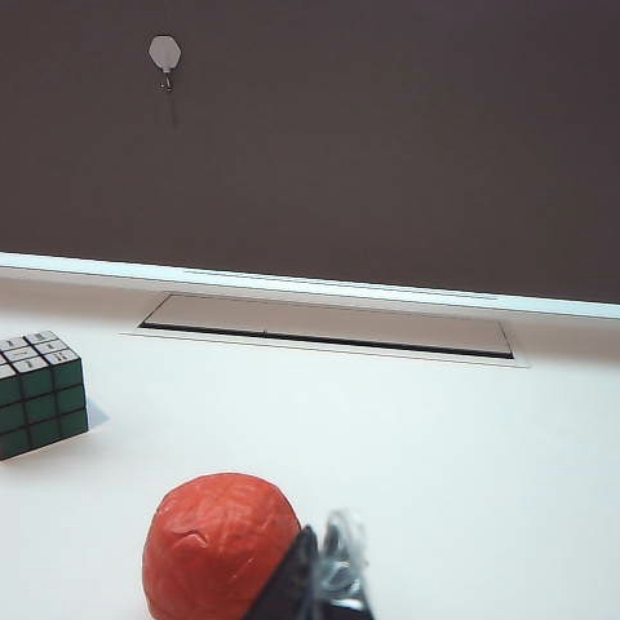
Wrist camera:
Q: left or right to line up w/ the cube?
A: left
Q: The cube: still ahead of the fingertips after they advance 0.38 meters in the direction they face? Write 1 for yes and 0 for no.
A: 0
